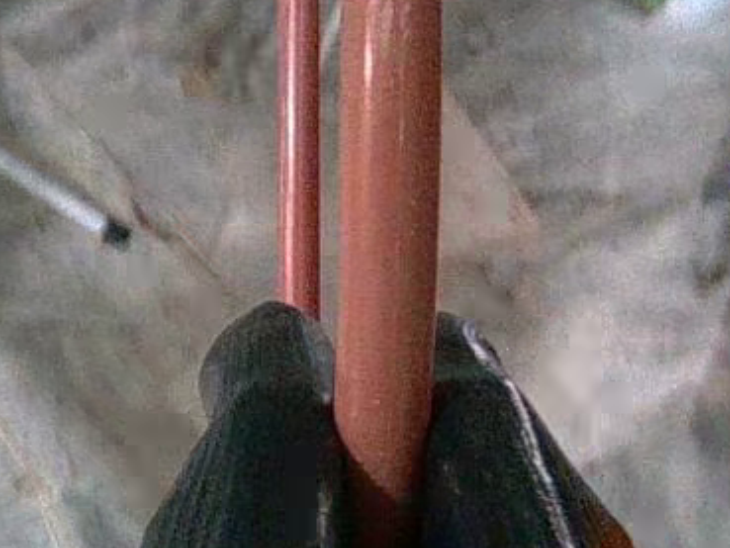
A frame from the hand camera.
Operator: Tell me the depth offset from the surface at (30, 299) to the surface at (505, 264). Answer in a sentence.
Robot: Seen from the camera, the surface at (505, 264) lies further off than the surface at (30, 299) by about 0.155 m.
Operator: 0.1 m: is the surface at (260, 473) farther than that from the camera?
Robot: No.
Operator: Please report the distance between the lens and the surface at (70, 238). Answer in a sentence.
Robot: The distance between the lens and the surface at (70, 238) is 0.937 m.
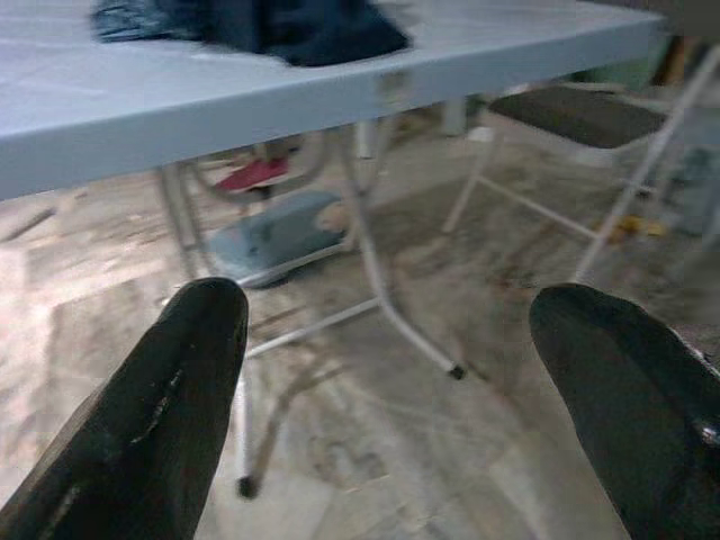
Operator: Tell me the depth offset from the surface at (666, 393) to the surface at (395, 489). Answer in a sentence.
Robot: Seen from the camera, the surface at (395, 489) lies further off than the surface at (666, 393) by about 0.770 m.
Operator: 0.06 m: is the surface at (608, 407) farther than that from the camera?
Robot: Yes.
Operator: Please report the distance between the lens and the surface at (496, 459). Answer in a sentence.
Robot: The distance between the lens and the surface at (496, 459) is 0.869 m.
